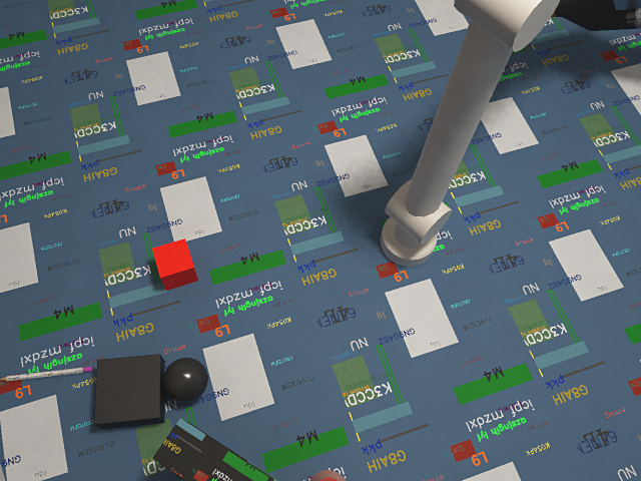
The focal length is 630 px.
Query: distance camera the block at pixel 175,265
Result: Approximately 1.007 metres.
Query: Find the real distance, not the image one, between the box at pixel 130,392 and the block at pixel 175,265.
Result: I'd say 0.208 metres.
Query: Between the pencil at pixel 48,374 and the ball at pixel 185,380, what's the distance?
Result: Approximately 0.230 metres.
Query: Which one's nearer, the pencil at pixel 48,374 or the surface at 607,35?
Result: The pencil at pixel 48,374, I think.
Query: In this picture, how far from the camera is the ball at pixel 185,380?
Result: Roughly 0.915 metres.
